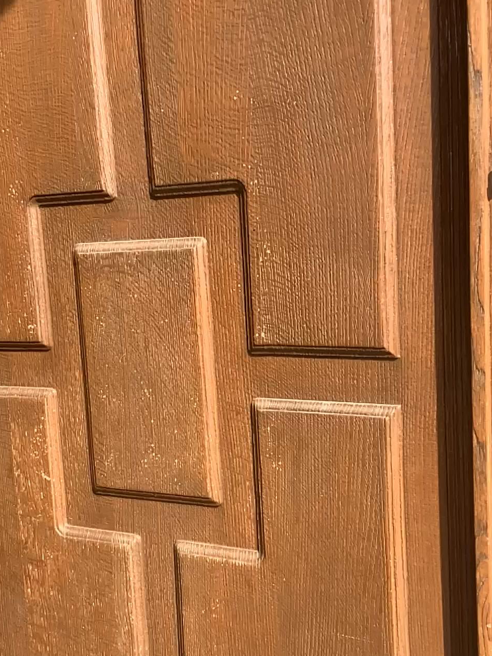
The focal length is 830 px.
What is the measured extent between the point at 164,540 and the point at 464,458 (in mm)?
472

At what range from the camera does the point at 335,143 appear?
1.01 m

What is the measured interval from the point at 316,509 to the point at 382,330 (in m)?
0.25

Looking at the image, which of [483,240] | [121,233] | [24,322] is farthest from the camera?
[24,322]

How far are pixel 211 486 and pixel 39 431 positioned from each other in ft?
1.00

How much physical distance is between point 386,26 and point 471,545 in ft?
2.02

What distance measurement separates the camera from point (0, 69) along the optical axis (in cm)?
124

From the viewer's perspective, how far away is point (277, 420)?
1094mm

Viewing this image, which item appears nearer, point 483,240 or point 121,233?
point 483,240

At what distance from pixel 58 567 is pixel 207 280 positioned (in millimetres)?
533

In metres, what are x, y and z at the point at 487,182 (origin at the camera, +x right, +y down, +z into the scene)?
(0.27, -0.16, 0.93)

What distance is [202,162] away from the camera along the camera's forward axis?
1099mm

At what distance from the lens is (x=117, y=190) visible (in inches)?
46.0

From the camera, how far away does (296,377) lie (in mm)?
1079

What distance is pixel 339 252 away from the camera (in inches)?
40.2

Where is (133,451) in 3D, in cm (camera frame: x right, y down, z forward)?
(-16, 18, 121)

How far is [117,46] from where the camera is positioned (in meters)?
1.14

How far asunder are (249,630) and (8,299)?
24.1 inches

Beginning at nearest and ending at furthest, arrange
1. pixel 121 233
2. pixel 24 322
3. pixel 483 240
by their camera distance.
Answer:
pixel 483 240 < pixel 121 233 < pixel 24 322

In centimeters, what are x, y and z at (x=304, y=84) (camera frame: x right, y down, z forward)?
(7, -29, 102)

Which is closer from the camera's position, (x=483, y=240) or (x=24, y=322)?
(x=483, y=240)

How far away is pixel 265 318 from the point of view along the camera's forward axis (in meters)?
1.09
